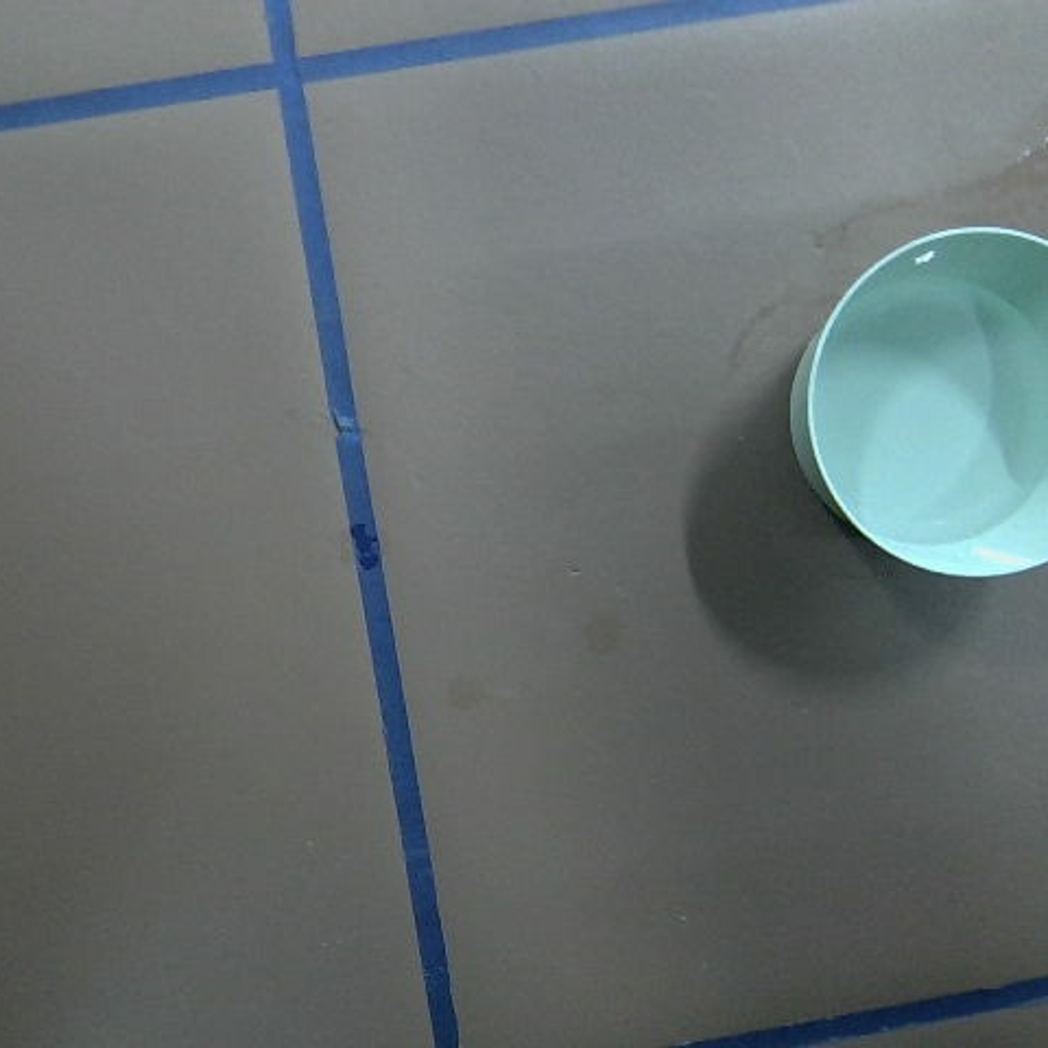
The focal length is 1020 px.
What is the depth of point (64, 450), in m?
0.379
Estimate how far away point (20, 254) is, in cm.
37.7
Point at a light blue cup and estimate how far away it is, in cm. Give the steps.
Position in the image: (946, 402)
Endpoints: (947, 232), (947, 573)
Span in pixels = 573 - 232 = 341 px
Physical span ≈ 11.7 cm
Depth = focal length × physical span / span in pixels = 1020 × 11.7 / 341 = 35.0 cm
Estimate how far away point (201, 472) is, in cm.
38.0
